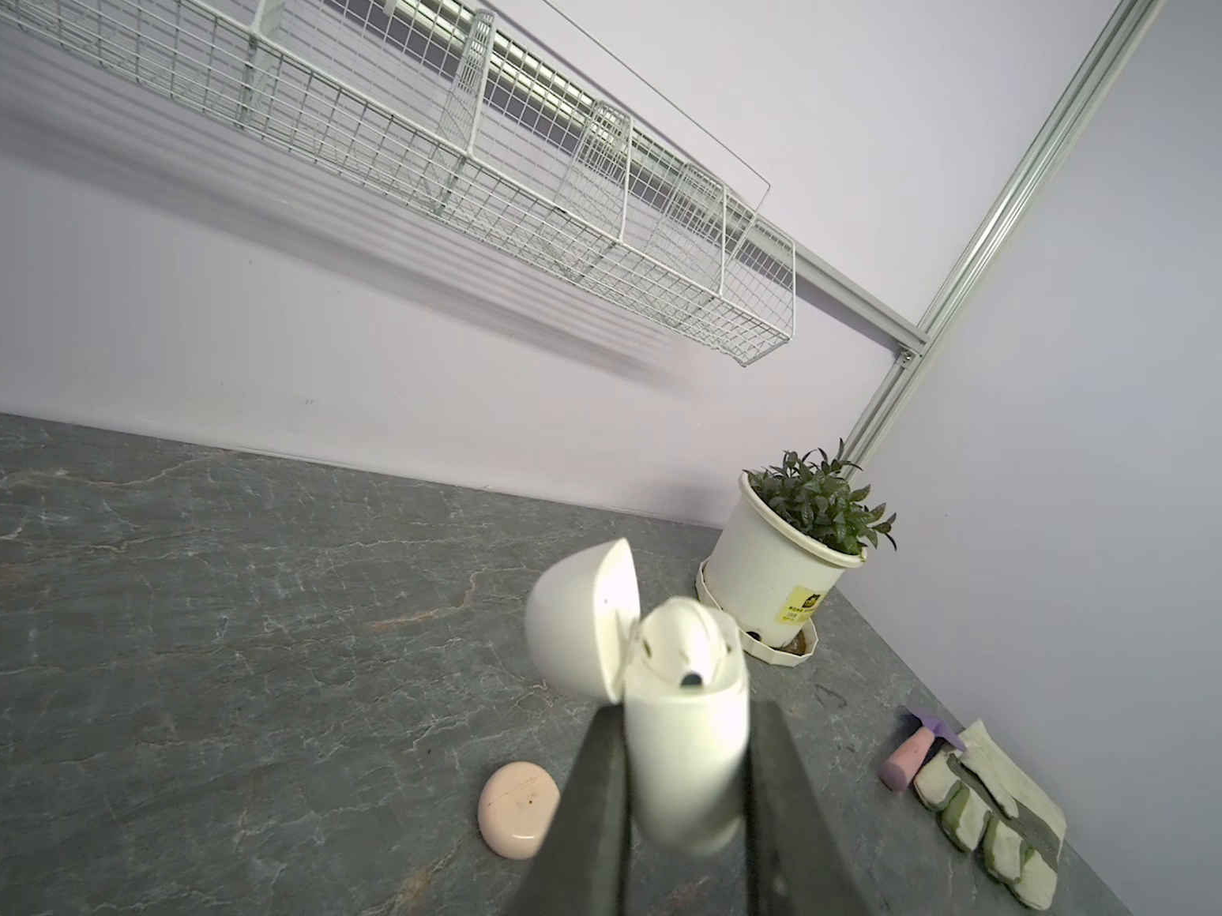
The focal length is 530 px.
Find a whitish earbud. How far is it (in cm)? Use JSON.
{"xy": [683, 641], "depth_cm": 8.4}
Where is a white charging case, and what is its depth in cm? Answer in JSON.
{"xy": [687, 756], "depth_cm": 7.8}
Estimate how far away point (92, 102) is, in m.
0.375
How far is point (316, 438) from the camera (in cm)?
54.2
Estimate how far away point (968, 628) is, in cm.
77.0
